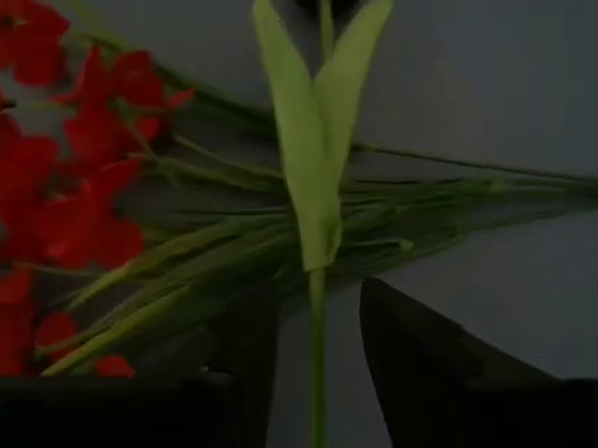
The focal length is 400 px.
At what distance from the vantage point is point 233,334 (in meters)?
0.071

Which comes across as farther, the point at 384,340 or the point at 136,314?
the point at 136,314

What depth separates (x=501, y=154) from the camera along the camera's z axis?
6.25 inches

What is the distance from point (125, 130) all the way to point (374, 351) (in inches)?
4.16

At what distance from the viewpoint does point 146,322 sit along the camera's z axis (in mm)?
132

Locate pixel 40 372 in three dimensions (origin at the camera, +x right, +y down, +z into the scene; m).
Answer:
(-0.081, 0.046, 0.122)

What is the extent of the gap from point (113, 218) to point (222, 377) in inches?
3.59

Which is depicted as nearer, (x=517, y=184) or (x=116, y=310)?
(x=116, y=310)

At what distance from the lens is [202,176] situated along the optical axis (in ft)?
0.490

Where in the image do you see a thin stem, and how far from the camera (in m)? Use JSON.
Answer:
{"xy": [317, 349], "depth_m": 0.137}

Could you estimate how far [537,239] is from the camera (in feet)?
0.493

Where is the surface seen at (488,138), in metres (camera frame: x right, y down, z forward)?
(0.075, -0.034, 0.161)

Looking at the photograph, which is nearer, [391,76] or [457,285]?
[457,285]

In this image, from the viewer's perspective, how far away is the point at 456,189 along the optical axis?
0.151 metres

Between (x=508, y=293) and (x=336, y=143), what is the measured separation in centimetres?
8.2

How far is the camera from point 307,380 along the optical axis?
0.137m

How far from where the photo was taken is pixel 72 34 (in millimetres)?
158

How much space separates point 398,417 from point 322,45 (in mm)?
139
